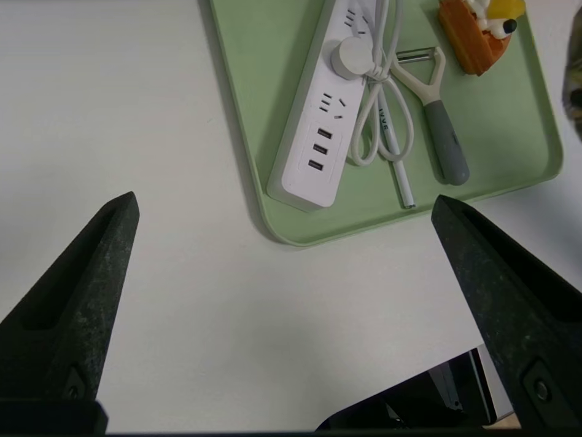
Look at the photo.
Checking: how far is the spot at (303, 356) from my camera right now, in cm? Digits only.
32.5

Tell me the depth offset from the spot at (270, 113) to the spot at (433, 119). (in cm) Digits only.
6.1

Of the two, the spot at (120, 118) and the spot at (385, 292), which one is farther back?
spot at (385, 292)

What depth does the camera see the spot at (158, 400) at, in cm? Digits only.
27.4

